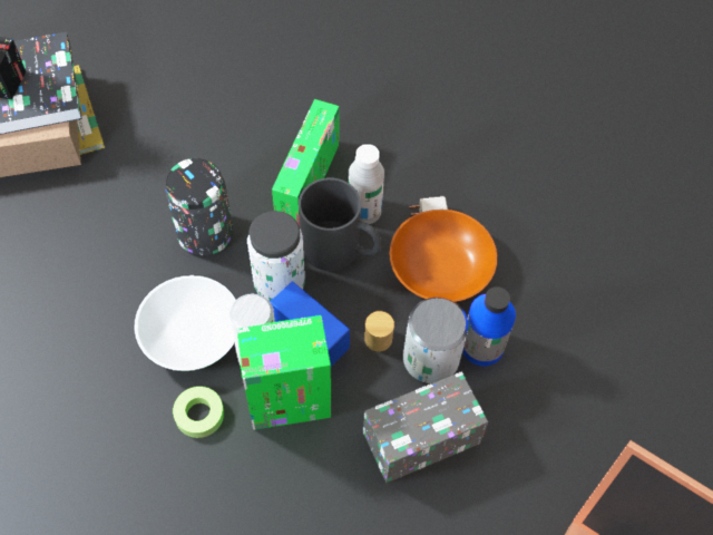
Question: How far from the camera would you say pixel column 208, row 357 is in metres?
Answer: 1.27 m.

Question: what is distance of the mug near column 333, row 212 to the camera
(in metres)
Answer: 1.37 m.

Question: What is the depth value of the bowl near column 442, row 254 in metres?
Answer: 1.36 m.

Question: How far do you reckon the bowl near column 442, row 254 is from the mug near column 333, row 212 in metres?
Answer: 0.16 m.

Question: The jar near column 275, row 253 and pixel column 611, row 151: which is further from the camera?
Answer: Pixel column 611, row 151.

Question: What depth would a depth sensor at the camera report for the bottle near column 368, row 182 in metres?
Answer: 1.30 m.

